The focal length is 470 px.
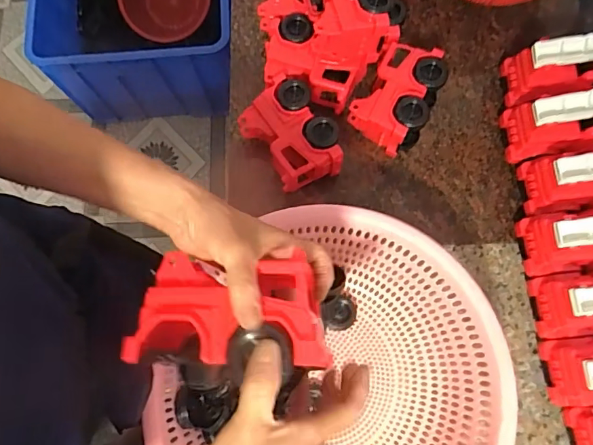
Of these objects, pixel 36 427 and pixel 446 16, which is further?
pixel 446 16

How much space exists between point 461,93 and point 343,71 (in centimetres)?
21.1

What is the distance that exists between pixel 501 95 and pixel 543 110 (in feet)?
0.447

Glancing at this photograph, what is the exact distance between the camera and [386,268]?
63.6 cm

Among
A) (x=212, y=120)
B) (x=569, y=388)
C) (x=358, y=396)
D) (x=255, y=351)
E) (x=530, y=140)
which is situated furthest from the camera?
(x=212, y=120)

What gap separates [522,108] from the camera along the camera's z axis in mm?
682

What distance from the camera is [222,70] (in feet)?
3.904

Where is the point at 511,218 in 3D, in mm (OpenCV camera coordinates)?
(321, -6, 709)

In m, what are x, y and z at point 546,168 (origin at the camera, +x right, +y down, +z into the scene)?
(0.342, -0.074, 0.652)

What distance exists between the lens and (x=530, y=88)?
27.62 inches

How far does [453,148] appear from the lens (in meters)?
0.738

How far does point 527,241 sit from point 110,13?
1.327 m

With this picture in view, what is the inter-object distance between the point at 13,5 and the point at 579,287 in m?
1.815

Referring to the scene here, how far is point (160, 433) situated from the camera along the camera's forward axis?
512 millimetres

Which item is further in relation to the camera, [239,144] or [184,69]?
[184,69]

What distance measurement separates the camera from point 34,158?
0.351m

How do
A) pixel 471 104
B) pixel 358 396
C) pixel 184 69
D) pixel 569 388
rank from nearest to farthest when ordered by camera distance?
pixel 358 396 < pixel 569 388 < pixel 471 104 < pixel 184 69

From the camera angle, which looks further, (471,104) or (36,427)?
(471,104)

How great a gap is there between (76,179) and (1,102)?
7.3 cm

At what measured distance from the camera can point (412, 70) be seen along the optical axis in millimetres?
674

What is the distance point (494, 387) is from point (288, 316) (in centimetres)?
31.1

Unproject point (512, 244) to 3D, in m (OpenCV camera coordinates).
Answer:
(0.316, 0.032, 0.696)

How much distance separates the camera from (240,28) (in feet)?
2.584
